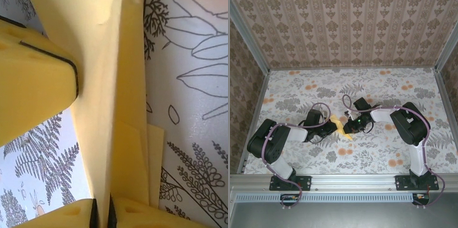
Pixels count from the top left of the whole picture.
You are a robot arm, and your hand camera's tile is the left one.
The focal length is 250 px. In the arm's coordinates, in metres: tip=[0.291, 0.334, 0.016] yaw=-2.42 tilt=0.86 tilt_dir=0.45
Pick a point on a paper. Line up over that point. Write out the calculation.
Paper: at (105, 122)
Where the gripper would land: (115, 202)
Error right in the image ≈ 0.003 m
Error up in the image ≈ 0.036 m
Image right, in the arm's axes = (cos(yaw), sin(yaw)) = (cos(-2.42), sin(-2.42)) = (-0.751, -0.661)
Image up, in the arm's axes = (-sin(yaw), cos(yaw)) = (0.661, -0.751)
Move = error right × image right + error up × image up = 0.003 × (-0.751, -0.661) + 0.036 × (0.661, -0.751) = (0.022, -0.029) m
Goal = tip + move = (0.291, 0.334) + (0.022, -0.029) = (0.313, 0.305) m
Length of the move = √(0.022² + (-0.029)²) = 0.036 m
Lined up to begin with (within 0.02 m)? 0.036 ≥ 0.02, so no
